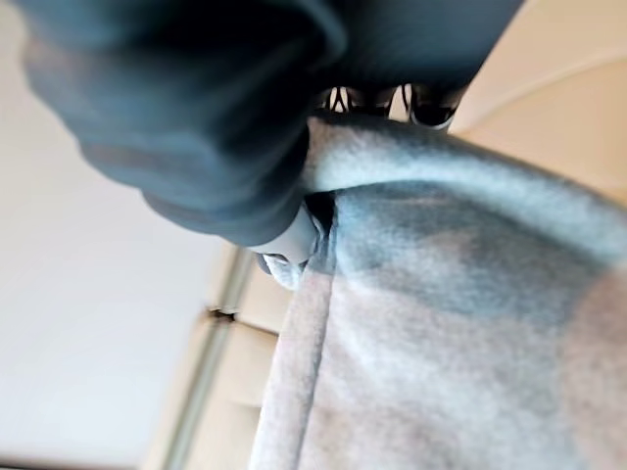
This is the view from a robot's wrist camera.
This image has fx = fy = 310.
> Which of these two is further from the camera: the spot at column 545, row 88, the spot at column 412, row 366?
the spot at column 545, row 88
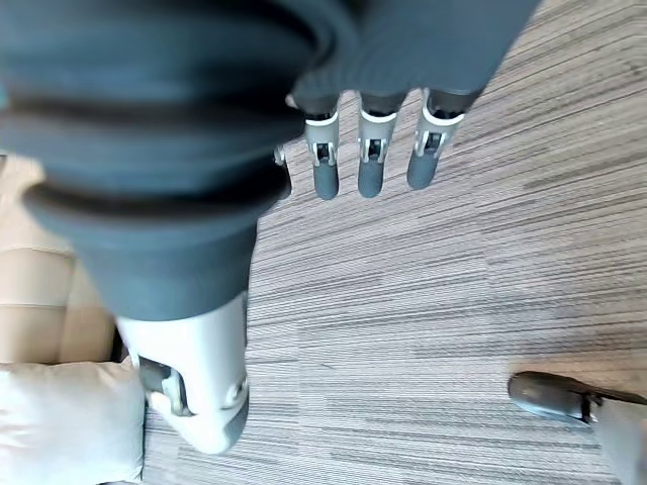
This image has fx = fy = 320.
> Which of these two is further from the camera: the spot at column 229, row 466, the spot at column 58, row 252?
the spot at column 58, row 252
